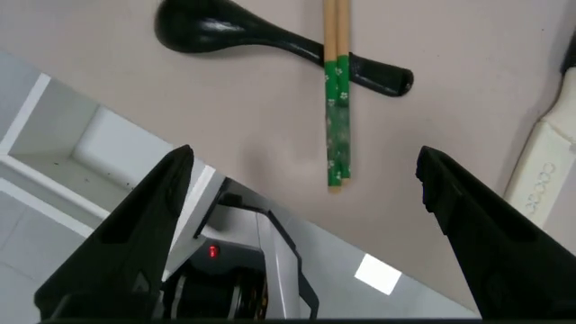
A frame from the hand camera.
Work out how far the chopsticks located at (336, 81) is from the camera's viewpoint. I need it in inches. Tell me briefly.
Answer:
6.7 inches.
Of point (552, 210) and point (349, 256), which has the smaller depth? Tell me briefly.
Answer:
Point (552, 210) sits closer.
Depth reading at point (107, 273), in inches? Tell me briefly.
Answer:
Roughly 2.6 inches.
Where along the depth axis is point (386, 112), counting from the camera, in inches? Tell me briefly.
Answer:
It's about 7.6 inches away.
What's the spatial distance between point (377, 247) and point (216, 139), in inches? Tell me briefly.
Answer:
Approximately 4.9 inches.
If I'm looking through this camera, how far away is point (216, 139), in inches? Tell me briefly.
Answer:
Point (216, 139) sits about 7.5 inches away.
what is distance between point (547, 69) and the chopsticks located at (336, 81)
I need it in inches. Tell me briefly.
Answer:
I get 5.8 inches.
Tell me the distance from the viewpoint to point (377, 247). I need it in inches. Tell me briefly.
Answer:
Somewhere near 7.6 inches.
